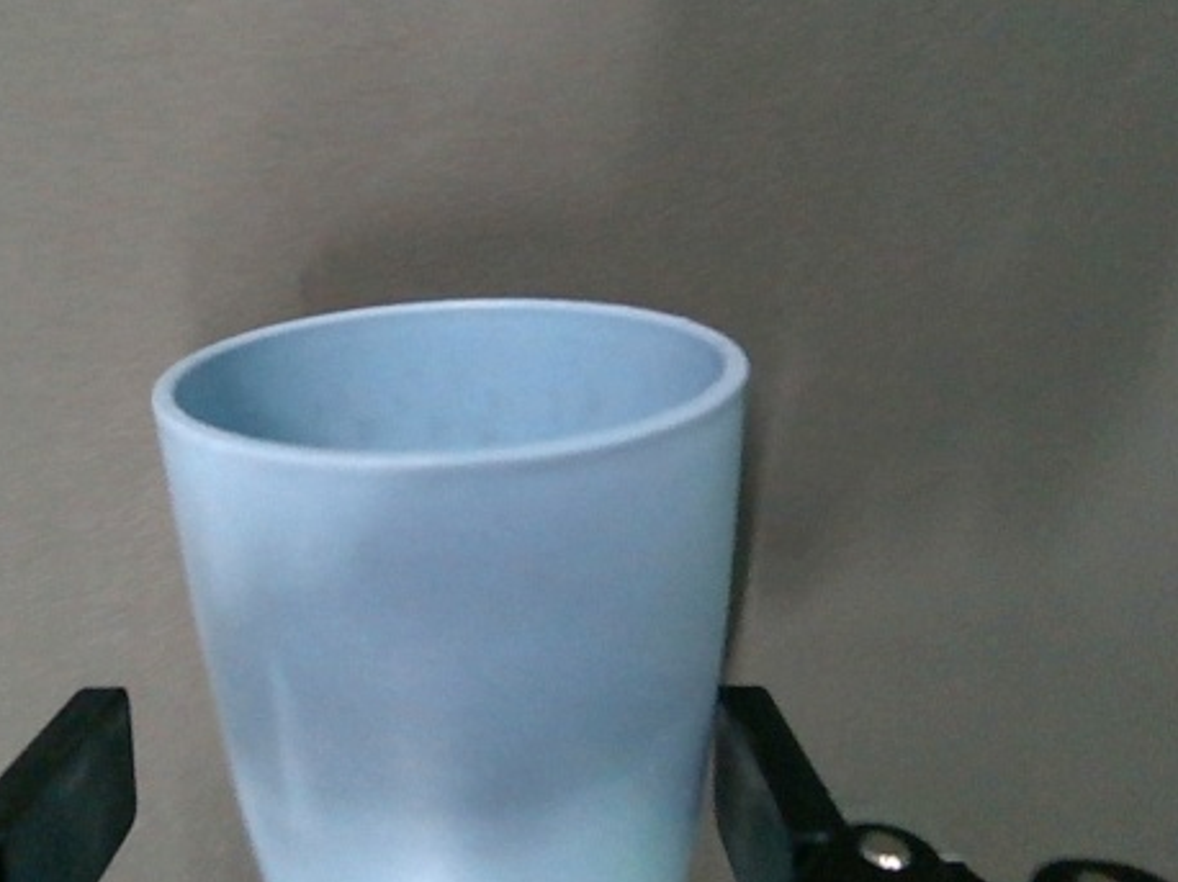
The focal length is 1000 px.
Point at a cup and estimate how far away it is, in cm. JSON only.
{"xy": [453, 510], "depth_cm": 10.8}
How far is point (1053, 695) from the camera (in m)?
0.18
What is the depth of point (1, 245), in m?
0.17
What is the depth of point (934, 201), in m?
0.17
